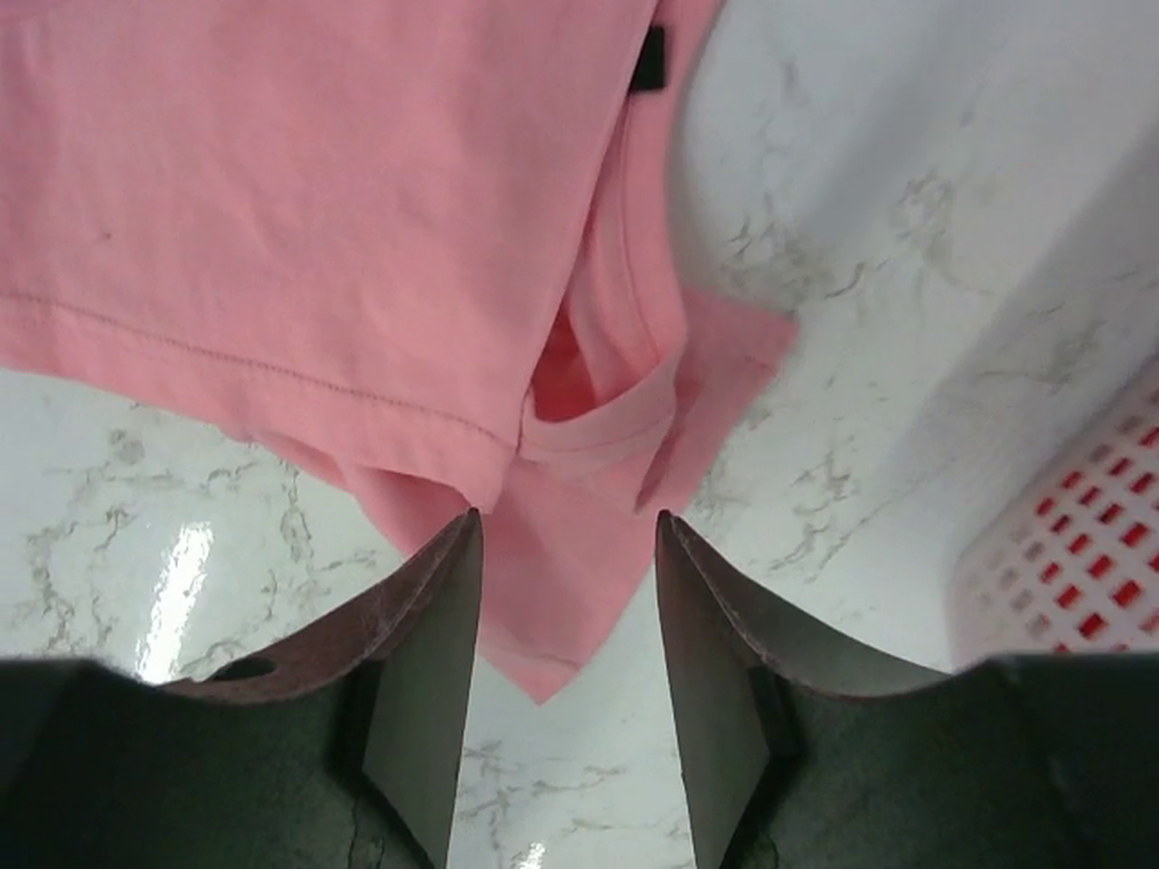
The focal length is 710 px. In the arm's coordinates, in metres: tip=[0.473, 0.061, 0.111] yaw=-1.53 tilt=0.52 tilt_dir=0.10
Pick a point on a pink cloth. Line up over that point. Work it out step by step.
Pink cloth: at (355, 234)
Where the gripper would land: (575, 445)
Offset right in the picture ≈ -0.061 m
Offset up in the picture ≈ 0.058 m
Picture right, in the arm's axes = (cos(yaw), sin(yaw)) = (cos(-1.53), sin(-1.53)) = (0.041, -0.999)
Picture up, in the arm's axes = (-sin(yaw), cos(yaw)) = (0.999, 0.041)
Move = offset right × picture right + offset up × picture up = -0.061 × (0.041, -0.999) + 0.058 × (0.999, 0.041) = (0.055, 0.063) m
Goal = tip + move = (0.473, 0.061) + (0.055, 0.063) = (0.528, 0.124) m
Distance to move = √(0.055² + 0.063²) = 0.084 m
Lined up before the move (within 0.02 m)? 0.084 ≥ 0.02, so no
